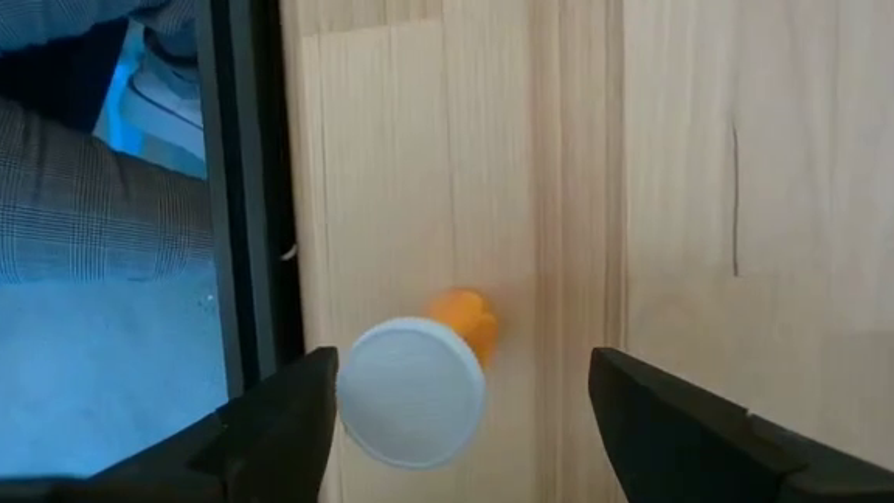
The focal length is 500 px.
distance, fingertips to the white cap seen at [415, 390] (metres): 0.022
